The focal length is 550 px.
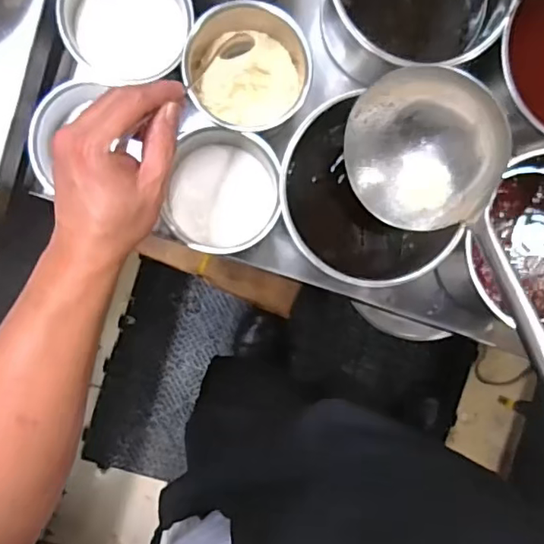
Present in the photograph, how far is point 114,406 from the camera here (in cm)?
134.5

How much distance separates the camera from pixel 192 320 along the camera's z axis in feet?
4.401

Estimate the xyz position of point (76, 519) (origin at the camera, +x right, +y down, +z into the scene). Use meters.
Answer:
(-0.484, 0.616, 1.342)

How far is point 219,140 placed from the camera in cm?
55.2

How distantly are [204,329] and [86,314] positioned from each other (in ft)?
3.221

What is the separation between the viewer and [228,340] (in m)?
1.352

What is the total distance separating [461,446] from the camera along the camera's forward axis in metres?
1.443

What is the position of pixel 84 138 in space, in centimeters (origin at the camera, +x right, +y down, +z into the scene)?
(-11.6, -8.1, 34.5)

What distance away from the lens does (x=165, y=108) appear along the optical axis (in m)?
0.374

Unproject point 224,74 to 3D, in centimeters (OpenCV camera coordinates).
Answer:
(-4.7, -19.3, 55.0)

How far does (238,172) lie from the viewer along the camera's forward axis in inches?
22.14

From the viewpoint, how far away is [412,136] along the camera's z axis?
509mm

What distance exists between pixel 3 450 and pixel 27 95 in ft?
1.100

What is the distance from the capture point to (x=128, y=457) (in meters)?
1.343

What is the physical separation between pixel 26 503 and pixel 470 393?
1.286 metres

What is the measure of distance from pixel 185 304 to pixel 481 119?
98.4 centimetres
